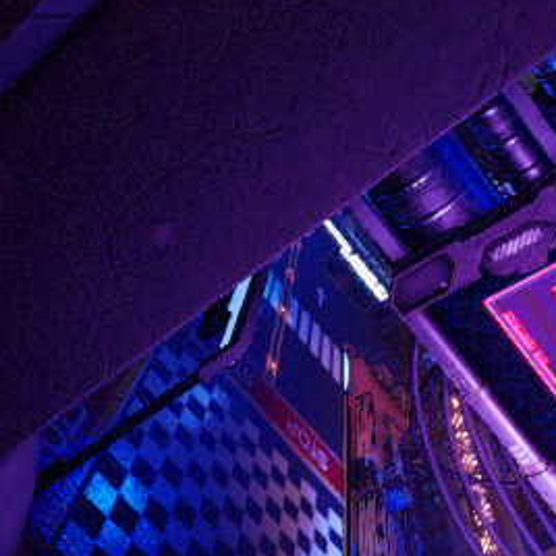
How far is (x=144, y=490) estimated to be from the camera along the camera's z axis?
757 inches

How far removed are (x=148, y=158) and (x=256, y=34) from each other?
1.50 m

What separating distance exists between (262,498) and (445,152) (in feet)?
61.6

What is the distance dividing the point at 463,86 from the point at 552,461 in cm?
516

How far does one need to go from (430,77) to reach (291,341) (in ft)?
100

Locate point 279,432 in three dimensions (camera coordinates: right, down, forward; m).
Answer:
(0.01, 6.52, 28.31)

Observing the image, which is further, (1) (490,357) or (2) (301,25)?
(1) (490,357)

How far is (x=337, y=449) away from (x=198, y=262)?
27.4 metres

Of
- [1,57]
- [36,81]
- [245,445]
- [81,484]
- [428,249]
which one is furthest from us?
[245,445]

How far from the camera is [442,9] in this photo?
5.44 meters

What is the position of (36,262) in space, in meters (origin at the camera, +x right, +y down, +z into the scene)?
(-2.45, -0.16, 6.65)

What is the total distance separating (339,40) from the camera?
560 centimetres

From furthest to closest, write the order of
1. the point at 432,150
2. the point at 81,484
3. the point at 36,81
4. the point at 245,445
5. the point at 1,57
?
the point at 245,445, the point at 81,484, the point at 432,150, the point at 36,81, the point at 1,57

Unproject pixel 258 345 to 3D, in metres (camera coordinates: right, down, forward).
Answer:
(-0.98, 3.19, 31.86)

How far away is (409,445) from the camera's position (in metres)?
37.9

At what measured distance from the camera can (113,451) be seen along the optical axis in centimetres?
1911

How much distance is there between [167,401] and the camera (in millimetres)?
12478

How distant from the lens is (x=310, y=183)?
609 cm

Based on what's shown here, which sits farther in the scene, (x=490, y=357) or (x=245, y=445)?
(x=245, y=445)

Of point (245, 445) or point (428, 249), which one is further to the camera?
point (245, 445)

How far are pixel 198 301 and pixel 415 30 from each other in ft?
10.6

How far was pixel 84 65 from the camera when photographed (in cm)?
587

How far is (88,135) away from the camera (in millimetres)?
6113
